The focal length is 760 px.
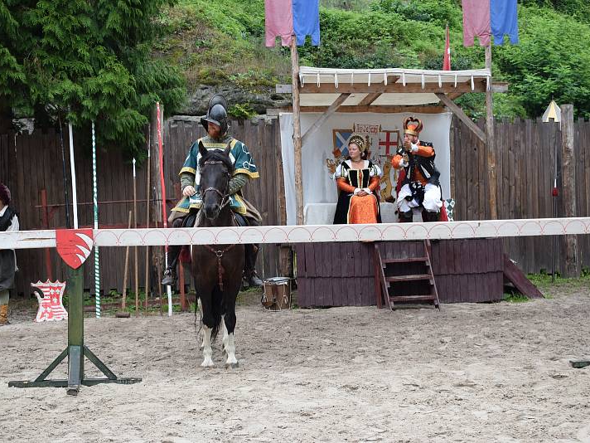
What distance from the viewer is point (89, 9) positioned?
9.70 m

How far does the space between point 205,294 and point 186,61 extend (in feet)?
33.0

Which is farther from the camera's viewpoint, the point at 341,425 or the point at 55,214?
the point at 55,214

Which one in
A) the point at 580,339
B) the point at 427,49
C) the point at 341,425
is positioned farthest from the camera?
the point at 427,49

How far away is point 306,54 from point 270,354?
12.7 metres

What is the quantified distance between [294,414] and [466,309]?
4.94 meters

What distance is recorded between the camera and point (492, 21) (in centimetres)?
1019

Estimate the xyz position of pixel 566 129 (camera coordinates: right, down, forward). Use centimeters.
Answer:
(407, -139, 1136)

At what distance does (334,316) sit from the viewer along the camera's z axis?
9309 millimetres

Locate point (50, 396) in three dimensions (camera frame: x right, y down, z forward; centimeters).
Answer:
(-185, 132, 577)

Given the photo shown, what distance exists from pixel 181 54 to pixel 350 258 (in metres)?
8.31

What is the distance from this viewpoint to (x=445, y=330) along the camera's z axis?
322 inches

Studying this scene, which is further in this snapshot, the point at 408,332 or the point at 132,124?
the point at 132,124

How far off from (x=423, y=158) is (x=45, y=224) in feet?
16.9

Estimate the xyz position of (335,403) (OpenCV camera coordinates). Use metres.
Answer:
(0.28, 1.29, 5.37)

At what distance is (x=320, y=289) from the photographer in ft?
32.5

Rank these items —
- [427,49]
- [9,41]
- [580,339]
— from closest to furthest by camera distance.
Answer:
[580,339]
[9,41]
[427,49]

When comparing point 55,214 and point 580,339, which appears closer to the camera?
point 580,339

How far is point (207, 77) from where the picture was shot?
49.7 ft

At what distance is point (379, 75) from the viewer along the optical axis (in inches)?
379

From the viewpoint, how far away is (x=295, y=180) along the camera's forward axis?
1023 cm

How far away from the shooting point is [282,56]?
17.8 meters

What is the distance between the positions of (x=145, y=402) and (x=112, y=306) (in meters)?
5.00
